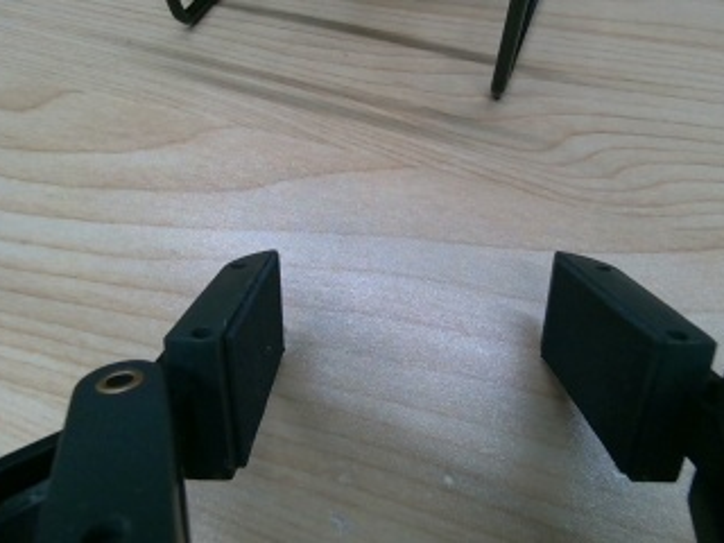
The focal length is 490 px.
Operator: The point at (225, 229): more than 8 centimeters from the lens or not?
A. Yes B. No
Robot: A
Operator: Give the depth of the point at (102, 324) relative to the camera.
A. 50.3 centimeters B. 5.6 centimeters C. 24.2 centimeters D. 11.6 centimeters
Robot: D
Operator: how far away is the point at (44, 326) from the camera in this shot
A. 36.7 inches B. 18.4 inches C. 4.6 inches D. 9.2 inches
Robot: C
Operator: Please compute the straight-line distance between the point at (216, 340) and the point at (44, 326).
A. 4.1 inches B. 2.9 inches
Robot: B
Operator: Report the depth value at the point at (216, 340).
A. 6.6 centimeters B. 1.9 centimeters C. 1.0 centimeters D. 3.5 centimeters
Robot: A
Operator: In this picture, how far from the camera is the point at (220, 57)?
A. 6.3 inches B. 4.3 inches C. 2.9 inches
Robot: A
